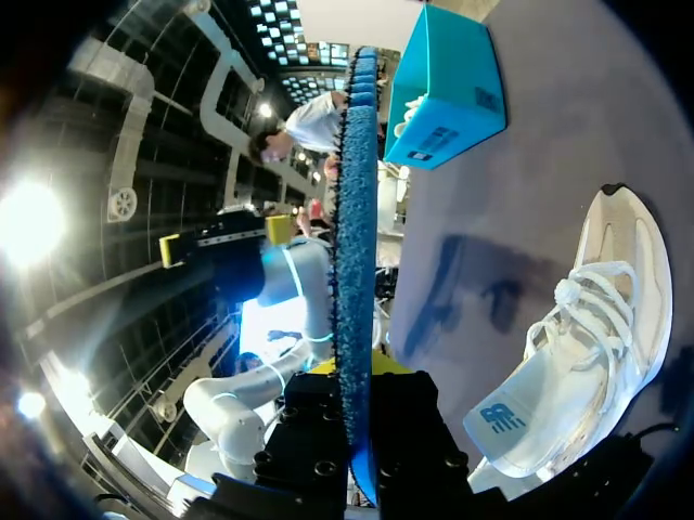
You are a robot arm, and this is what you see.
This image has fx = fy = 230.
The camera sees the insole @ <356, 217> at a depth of 5.0 cm.
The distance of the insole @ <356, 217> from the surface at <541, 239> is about 27.5 cm.
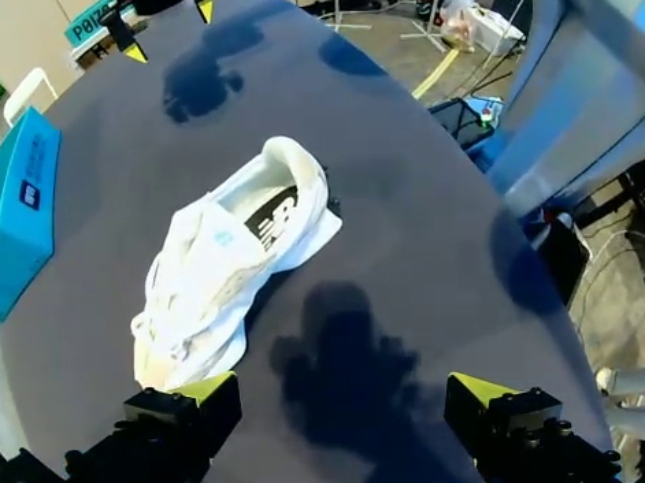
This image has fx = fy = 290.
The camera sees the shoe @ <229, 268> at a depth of 20.0 cm.
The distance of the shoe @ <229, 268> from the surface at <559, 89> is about 59.5 cm.
